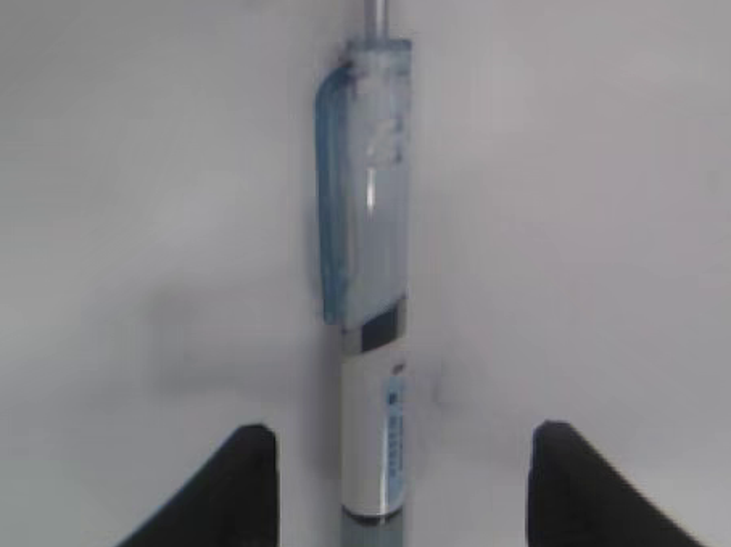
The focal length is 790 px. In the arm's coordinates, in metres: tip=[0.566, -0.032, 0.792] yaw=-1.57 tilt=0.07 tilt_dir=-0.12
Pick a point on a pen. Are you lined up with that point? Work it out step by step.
Pen: pixel (363, 105)
Where the gripper would land: (402, 418)
Offset right in the picture ≈ -0.007 m
Offset up in the picture ≈ 0.054 m
Picture right, in the arm's axes = (cos(yaw), sin(yaw)) = (cos(-1.57), sin(-1.57)) = (0.001, -1.000)
Picture up, in the arm's axes = (-sin(yaw), cos(yaw)) = (1.000, 0.001)
Move = offset right × picture right + offset up × picture up = -0.007 × (0.001, -1.000) + 0.054 × (1.000, 0.001) = (0.054, 0.007) m
Goal = tip + move = (0.566, -0.032) + (0.054, 0.007) = (0.620, -0.025) m
Length of the move = √(0.054² + 0.007²) = 0.054 m
Lined up (within 0.02 m)? 0.054 ≥ 0.02, so no
